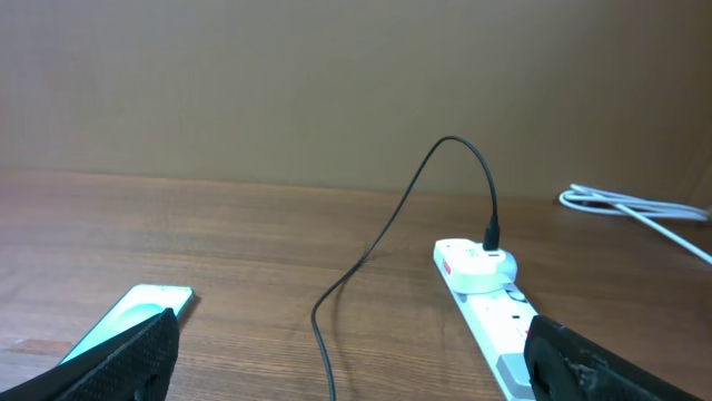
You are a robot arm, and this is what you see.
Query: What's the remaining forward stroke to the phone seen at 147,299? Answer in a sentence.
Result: Projected onto the approach axis, the distance from the fingertips to the phone seen at 147,299 comes to 213 millimeters.
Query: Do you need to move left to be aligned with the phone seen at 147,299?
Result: yes
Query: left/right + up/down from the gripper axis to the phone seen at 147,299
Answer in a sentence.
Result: The in-plane displacement from the gripper axis to the phone seen at 147,299 amounts to 208 millimeters to the left and 169 millimeters down.
